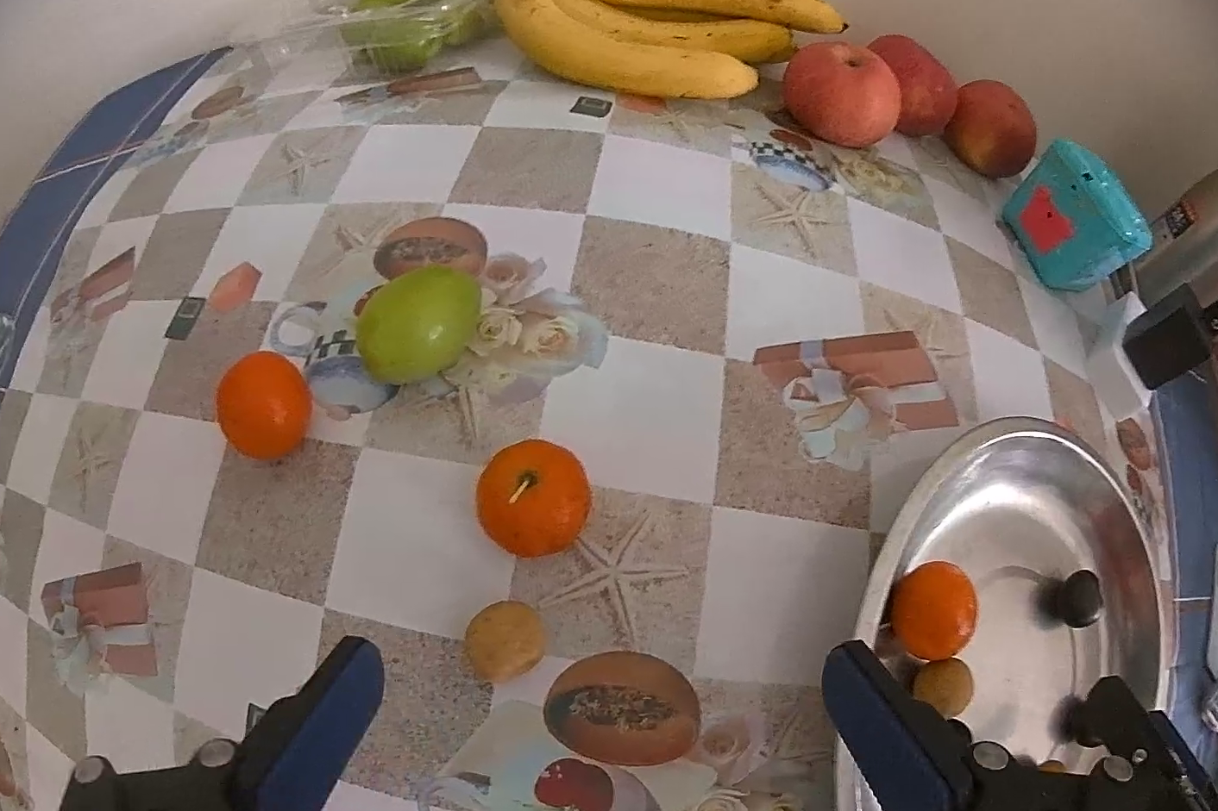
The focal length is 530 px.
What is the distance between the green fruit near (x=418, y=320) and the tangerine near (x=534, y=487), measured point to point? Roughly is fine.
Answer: 7 cm
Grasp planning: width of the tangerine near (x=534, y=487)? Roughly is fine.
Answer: 4 cm
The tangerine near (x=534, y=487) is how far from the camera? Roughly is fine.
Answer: 16 cm
